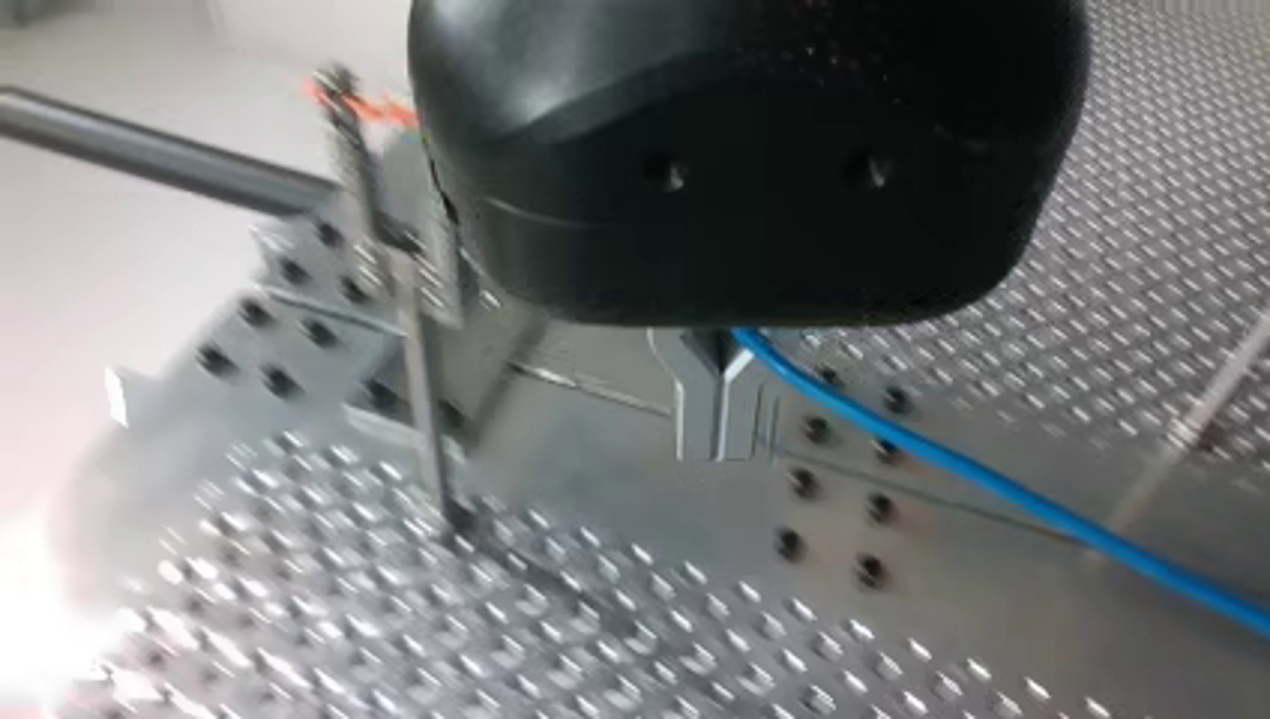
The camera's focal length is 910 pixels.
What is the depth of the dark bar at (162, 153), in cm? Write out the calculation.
True size ≈ 2.7 cm
Endpoints: (155, 181), (168, 135)
Apparent size = √((168 − 155)² + (181 − 135)²) = 48 px
Depth = focal length × true size / apparent size = 910 × 2.7 / 48 = 51.2 cm
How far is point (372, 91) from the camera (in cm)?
178.8
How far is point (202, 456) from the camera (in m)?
0.343
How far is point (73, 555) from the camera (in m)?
0.311
